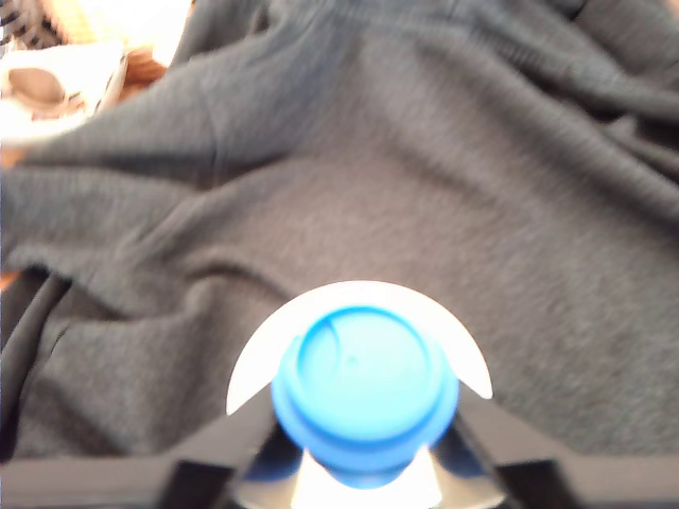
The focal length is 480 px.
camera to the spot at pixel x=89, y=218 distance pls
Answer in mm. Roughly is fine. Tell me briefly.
Depth: 301 mm.
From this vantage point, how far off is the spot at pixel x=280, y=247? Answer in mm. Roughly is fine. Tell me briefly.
Maybe 302 mm.
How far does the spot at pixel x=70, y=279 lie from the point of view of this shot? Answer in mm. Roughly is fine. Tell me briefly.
It's about 277 mm away.
